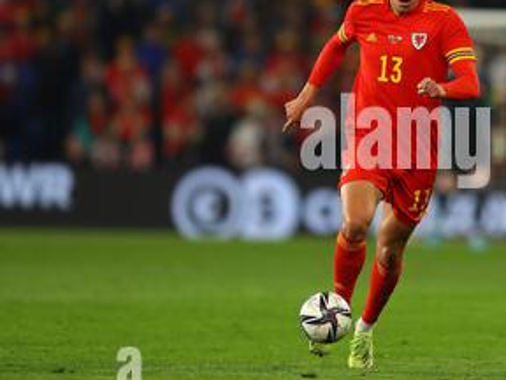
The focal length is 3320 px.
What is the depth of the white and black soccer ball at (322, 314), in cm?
1923.4
